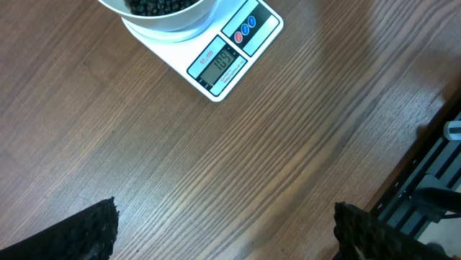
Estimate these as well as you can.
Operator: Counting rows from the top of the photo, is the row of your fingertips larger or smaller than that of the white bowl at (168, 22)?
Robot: larger
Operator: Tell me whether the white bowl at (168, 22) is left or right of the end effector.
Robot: left
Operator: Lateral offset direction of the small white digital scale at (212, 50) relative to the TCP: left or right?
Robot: left
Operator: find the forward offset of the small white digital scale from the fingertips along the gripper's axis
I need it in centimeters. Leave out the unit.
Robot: 26.1
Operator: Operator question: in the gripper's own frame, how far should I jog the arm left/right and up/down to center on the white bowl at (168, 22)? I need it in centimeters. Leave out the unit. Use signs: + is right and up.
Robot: -6.8, 6.6
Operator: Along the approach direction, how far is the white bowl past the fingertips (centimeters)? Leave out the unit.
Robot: 20.9
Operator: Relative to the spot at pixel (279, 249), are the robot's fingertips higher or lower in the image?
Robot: higher
